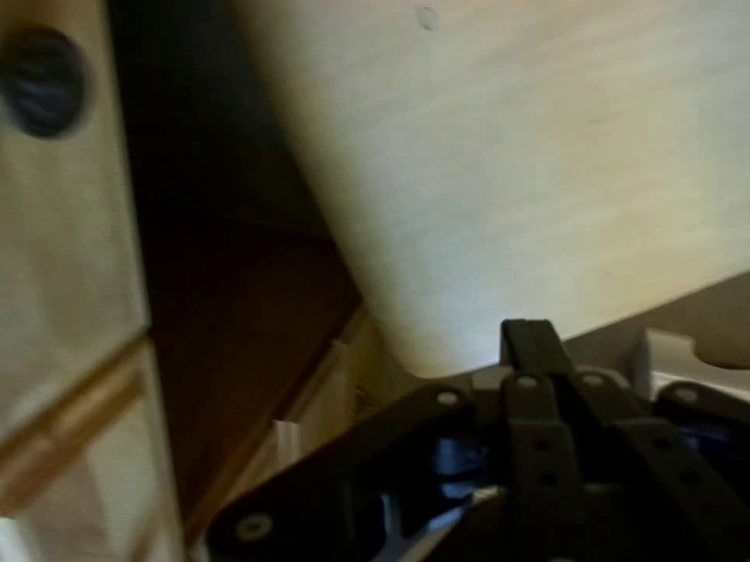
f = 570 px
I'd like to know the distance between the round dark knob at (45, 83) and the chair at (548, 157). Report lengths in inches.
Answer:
12.0 in.
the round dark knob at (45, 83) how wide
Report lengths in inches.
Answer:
1.1 in.
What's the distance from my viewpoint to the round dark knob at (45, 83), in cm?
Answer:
16.1 cm.
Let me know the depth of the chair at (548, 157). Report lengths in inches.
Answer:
15.7 in.
